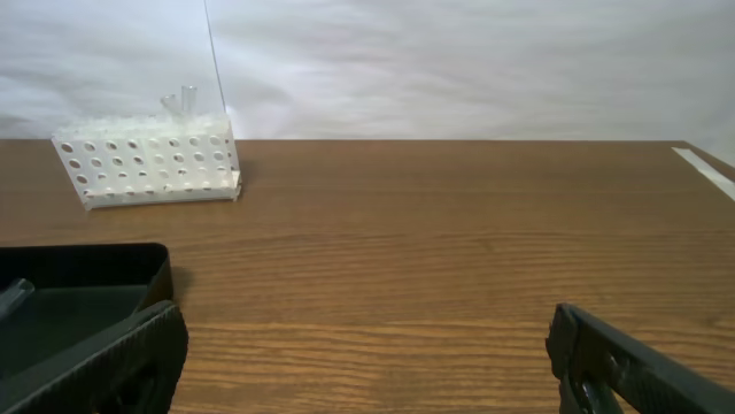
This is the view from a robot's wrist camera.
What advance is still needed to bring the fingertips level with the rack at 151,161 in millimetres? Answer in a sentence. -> Moving straight along its axis, the tool tip reaches the level of the rack at 151,161 after 333 millimeters.
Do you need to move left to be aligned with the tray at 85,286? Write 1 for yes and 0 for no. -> 1
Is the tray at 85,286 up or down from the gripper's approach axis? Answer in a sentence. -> In gripper coordinates, pointing straight at the tray at 85,286 requires the gripper to move down.
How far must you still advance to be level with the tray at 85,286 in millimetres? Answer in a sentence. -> The fingertips would draw even with the tray at 85,286 after a forward move of 186 millimeters.
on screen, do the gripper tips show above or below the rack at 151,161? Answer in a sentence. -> The gripper tips appear below the rack at 151,161 in the image.
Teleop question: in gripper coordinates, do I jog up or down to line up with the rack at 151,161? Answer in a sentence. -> In the tool frame, the vertical direction toward the rack at 151,161 is down.
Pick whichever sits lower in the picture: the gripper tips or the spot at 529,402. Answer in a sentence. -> In the picture, the spot at 529,402 appears lower than the gripper tips.
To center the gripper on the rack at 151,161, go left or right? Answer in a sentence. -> Relative to the end effector, the rack at 151,161 falls on the left.
